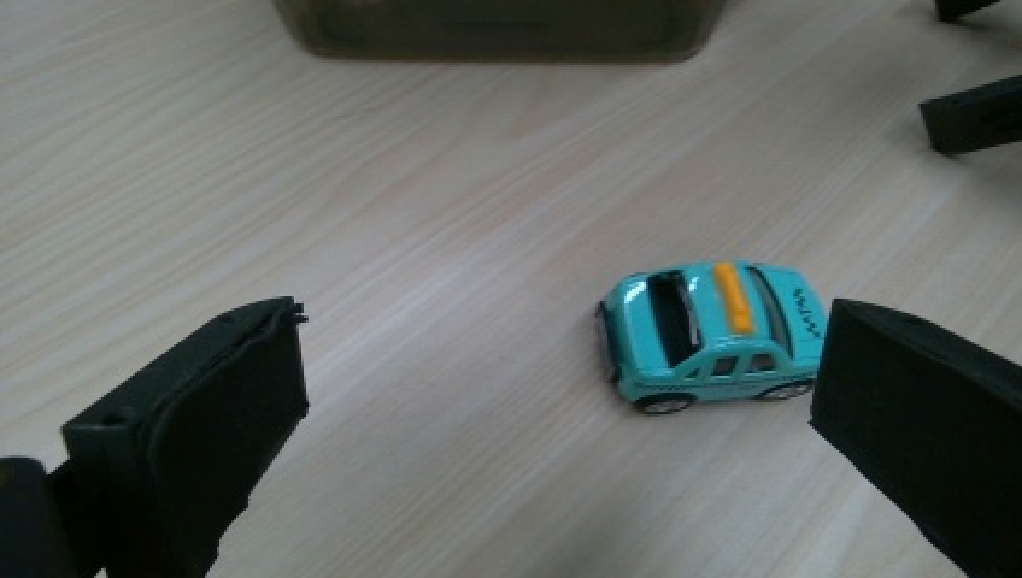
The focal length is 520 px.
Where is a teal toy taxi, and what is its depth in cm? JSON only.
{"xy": [712, 328], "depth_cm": 13.3}
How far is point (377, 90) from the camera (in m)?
0.229
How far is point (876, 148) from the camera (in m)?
0.210
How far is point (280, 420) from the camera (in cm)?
7.8
